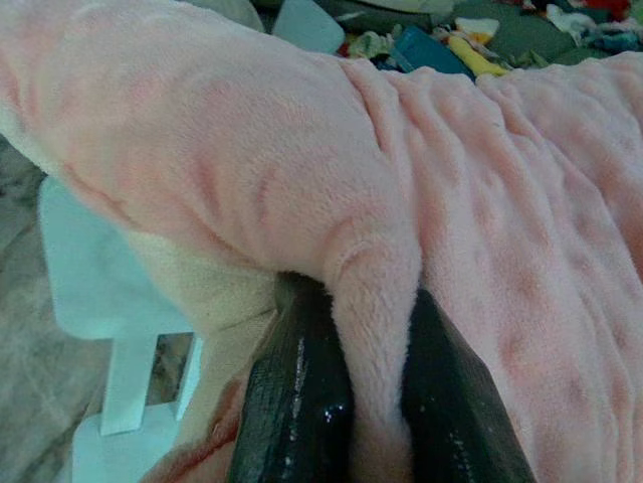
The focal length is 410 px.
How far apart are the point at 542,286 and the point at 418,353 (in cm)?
6.2

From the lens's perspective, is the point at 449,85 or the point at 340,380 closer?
the point at 340,380

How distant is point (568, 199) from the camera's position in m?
0.144

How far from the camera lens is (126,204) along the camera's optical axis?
4.01 inches

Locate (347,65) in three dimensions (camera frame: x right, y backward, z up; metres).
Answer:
(0.007, -0.137, 0.061)

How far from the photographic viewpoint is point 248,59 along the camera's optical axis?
95 mm

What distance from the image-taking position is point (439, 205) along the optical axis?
107 mm

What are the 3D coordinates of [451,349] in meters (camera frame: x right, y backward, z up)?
(0.019, -0.063, -0.016)

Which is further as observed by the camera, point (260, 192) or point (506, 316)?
point (506, 316)

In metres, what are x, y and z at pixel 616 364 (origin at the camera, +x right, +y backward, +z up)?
(0.077, -0.107, -0.031)

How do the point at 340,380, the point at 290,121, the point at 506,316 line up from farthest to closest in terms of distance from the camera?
the point at 506,316, the point at 290,121, the point at 340,380

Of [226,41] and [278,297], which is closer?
[278,297]

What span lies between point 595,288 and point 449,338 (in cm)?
8.3

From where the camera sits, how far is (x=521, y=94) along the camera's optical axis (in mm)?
179

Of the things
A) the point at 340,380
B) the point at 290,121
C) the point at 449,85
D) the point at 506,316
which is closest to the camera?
the point at 340,380

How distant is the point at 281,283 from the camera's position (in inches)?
3.12

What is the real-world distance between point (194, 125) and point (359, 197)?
0.041 metres

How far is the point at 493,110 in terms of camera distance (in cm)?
15.4

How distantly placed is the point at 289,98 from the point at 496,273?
6.9cm

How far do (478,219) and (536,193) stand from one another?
29 mm

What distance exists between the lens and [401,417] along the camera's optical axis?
0.058 meters

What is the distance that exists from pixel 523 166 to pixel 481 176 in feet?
0.063

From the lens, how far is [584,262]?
0.125m
